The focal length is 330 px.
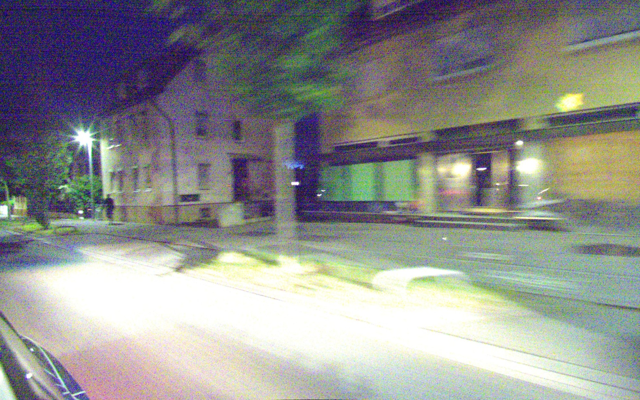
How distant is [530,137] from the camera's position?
932cm

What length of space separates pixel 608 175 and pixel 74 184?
36589mm

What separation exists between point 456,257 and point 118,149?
72.7 ft

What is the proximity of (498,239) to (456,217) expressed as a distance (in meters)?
4.22

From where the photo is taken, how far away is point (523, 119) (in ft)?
33.5

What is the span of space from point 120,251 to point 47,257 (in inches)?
79.5

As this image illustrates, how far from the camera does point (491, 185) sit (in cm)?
1355

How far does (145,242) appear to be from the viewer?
480 inches

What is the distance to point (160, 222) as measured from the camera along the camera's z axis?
1798 centimetres

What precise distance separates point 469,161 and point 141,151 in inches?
687

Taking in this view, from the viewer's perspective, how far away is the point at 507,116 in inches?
400

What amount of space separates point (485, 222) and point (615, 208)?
2.99 metres

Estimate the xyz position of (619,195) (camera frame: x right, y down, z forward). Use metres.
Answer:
(7.47, -0.08, 8.17)

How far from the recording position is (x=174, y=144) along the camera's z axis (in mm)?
18489

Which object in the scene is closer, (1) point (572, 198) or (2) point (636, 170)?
(2) point (636, 170)

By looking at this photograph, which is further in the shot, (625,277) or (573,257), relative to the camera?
(573,257)

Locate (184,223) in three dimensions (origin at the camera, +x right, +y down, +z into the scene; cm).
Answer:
(-741, 135, 1881)

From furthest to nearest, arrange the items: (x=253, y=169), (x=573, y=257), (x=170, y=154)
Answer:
(x=253, y=169) > (x=170, y=154) > (x=573, y=257)

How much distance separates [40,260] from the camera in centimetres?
935

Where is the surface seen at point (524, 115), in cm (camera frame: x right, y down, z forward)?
(622, -241, 989)

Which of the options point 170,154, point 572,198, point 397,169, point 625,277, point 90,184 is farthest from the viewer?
point 90,184

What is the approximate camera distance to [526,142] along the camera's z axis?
10.2 meters

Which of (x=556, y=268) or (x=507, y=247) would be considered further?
(x=507, y=247)
